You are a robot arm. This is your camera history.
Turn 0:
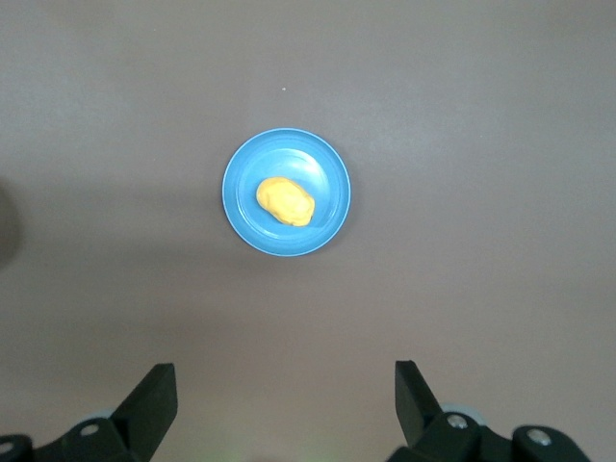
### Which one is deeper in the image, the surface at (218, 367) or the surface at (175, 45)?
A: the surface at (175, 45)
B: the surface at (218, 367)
B

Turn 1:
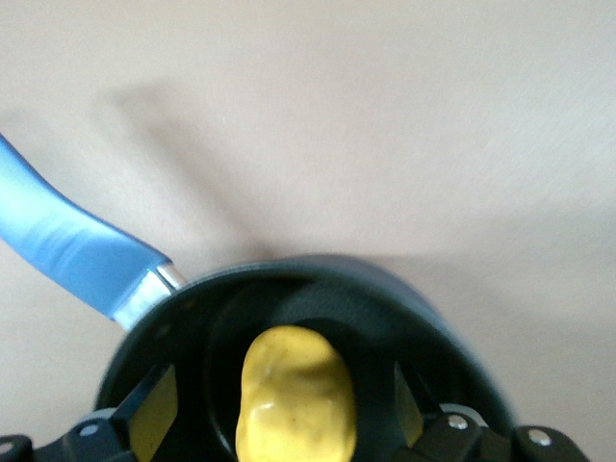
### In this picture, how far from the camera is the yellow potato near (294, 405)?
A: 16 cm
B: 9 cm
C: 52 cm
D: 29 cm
A

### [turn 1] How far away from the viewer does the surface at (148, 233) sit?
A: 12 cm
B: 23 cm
B

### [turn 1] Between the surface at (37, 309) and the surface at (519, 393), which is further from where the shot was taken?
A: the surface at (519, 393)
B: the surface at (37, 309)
B

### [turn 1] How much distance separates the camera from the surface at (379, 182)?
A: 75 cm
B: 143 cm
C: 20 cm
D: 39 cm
C

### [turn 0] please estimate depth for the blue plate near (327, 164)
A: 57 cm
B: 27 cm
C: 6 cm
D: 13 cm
A

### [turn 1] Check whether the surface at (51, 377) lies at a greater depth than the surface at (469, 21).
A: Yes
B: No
A

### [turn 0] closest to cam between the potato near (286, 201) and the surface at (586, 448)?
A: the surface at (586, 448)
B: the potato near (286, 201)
B

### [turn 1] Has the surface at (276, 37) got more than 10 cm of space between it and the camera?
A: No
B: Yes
B

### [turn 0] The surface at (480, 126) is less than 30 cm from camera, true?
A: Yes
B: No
B

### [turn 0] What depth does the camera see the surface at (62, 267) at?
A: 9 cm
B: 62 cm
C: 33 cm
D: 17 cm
B

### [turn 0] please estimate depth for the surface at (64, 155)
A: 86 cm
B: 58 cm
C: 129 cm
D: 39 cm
B

